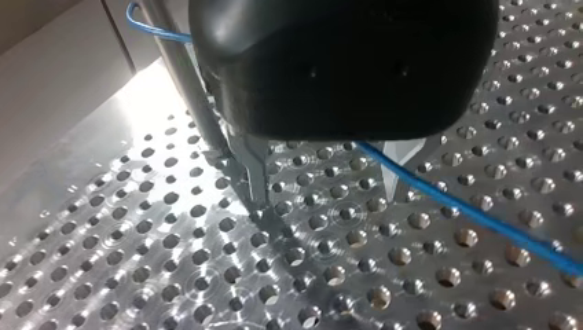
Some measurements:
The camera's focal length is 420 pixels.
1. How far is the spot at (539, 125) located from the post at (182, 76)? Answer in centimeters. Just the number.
17.6
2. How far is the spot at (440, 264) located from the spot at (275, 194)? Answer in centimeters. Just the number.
8.5
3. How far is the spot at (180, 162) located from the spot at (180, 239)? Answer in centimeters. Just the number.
5.5
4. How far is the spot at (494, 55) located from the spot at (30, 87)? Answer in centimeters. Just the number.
178.6
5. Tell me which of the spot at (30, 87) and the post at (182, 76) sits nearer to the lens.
post at (182, 76)
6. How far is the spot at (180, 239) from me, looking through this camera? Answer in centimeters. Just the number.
20.5
